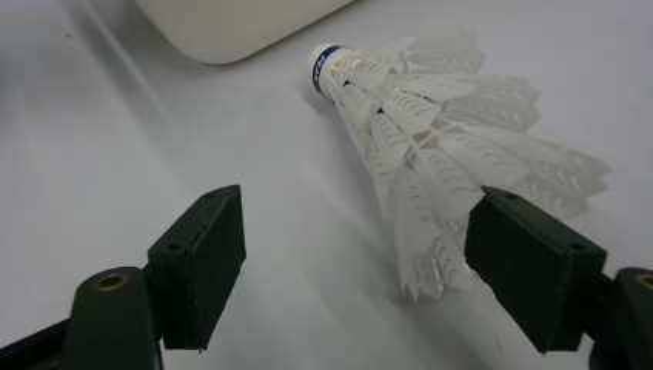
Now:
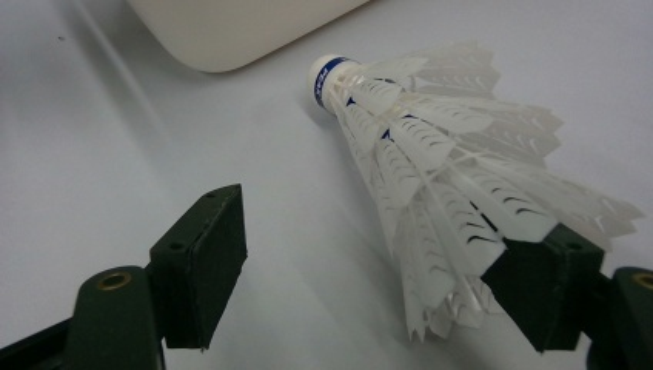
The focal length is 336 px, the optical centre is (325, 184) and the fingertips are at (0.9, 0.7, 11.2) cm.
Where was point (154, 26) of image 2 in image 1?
[161, 20]
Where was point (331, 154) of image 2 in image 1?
[329, 138]
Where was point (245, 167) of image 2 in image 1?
[247, 156]
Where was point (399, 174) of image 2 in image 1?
[391, 140]
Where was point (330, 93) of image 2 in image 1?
[327, 78]
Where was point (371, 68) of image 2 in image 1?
[365, 52]
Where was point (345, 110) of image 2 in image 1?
[341, 91]
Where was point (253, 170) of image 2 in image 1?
[254, 158]
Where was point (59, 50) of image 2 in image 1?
[66, 46]
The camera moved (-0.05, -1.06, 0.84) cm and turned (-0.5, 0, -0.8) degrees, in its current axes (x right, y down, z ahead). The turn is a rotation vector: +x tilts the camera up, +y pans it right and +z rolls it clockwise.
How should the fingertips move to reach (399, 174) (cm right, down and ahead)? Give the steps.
Same point in image 1: (391, 140)
Lens distortion: small
With the camera's turn undone = (391, 140) rotated by (0.5, 0, 0.8) degrees = (392, 138)
Disparity in y = 138 - 174 = -36 px
Pixels from centre = 138 - 184 = -46 px
Depth = (focal length * move down - pixels from centre * move ahead) / disparity = (336 * (-1.06) - (-46) * 0.84) / (-36) = (-356.16 - (-38.64)) / (-36) = -317.52 / (-36) = 8.8 cm
Right of the camera = (x - centre x) * depth / focal length = (399 - 325) * 8.8 / 336 = 1.9 cm
Down from the camera = (y - centre y) * depth / focal length = (174 - 184) * 8.8 / 336 = -0.3 cm
Offset = (right, down, depth) - fingertips = (1.9, -0.3, 8.8) - (0.9, 0.7, 11.2) = (1.0, -1.0, -2.4) cm
Between the fingers? maybe
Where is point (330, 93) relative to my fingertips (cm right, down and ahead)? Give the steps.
Same point in image 1: (327, 78)
Lens distortion: small
With the camera's turn undone = (327, 78) rotated by (0.5, 0, 0.8) degrees = (329, 75)
Disparity in y = 75 - 93 = -18 px
Pixels from centre = 75 - 184 = -109 px
Depth = (focal length * move down - pixels from centre * move ahead) / disparity = (336 * (-1.06) - (-109) * 0.84) / (-18) = (-356.16 - (-91.56)) / (-18) = -264.6 / (-18) = 14.7 cm
Right of the camera = (x - centre x) * depth / focal length = (330 - 325) * 14.7 / 336 = 0.2 cm
Down from the camera = (y - centre y) * depth / focal length = (93 - 184) * 14.7 / 336 = -4.0 cm
Offset = (right, down, depth) - fingertips = (0.2, -4.0, 14.7) - (0.9, 0.7, 11.2) = (-0.7, -4.7, 3.5) cm
Between the fingers? no
